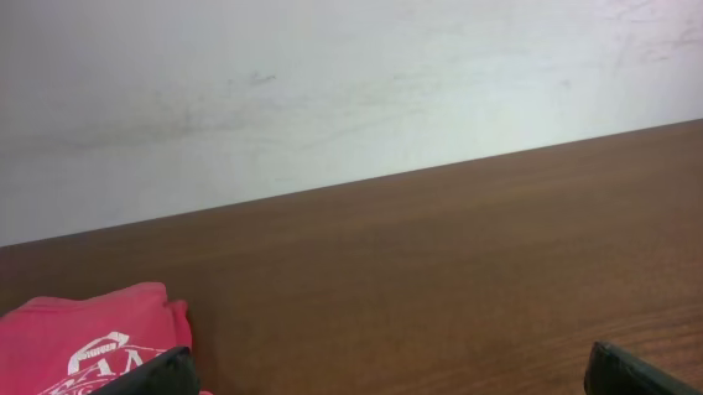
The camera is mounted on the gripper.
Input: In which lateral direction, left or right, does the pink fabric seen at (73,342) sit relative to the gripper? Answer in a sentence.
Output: I'm going with left.
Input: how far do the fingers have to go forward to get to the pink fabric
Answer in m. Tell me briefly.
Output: Around 0.158 m forward.
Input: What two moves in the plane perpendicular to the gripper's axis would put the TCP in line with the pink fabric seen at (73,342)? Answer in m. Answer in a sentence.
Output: It's 0.242 m left and 0.140 m down.
